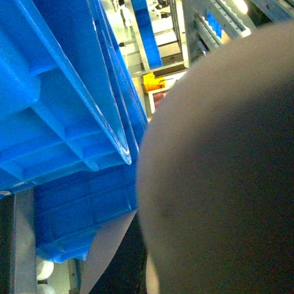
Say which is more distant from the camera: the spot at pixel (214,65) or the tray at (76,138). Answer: That would be the tray at (76,138).
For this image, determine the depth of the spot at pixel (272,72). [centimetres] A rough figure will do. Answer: The camera is 6 cm from the spot at pixel (272,72).
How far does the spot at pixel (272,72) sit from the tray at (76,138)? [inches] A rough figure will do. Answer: I'd say 5 in.
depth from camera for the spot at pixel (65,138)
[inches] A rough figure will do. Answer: Estimated at 6 in.
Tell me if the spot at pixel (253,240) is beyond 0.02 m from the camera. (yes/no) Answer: Yes.
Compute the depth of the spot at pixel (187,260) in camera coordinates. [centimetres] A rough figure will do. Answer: Somewhere near 6 cm.
